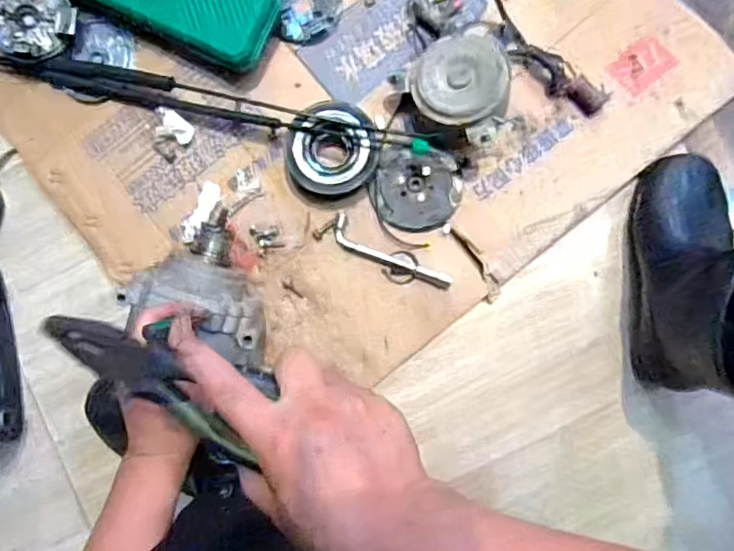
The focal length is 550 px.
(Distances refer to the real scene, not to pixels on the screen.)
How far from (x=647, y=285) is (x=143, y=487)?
0.523 m

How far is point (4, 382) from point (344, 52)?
0.546 meters

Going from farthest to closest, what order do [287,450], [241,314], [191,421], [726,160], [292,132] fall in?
[726,160]
[292,132]
[241,314]
[191,421]
[287,450]

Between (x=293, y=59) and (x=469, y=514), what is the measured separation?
1.778 feet

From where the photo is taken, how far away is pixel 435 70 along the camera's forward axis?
1.939ft

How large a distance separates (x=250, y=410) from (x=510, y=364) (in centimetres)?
40.5

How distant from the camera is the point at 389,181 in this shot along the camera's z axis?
631 mm

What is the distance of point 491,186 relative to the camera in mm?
641

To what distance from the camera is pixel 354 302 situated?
632mm

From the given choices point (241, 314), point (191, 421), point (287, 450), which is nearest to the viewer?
point (287, 450)

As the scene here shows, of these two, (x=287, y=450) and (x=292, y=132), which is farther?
(x=292, y=132)

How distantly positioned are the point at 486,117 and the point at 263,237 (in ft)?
0.891

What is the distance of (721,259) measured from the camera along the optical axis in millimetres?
517

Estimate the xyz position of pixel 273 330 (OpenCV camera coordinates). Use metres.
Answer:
(-0.109, 0.063, 0.628)

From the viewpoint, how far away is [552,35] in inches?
26.05

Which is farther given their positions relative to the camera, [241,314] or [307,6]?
[307,6]

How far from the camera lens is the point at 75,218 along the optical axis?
0.631m

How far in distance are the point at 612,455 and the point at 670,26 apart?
1.572ft

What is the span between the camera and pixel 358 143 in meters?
0.614

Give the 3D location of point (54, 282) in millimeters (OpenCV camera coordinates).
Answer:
(-372, 9, 625)

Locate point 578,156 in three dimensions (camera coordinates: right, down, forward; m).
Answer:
(0.232, -0.132, 0.641)

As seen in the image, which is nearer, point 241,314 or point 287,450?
point 287,450

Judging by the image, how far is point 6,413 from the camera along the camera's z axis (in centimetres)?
58.4
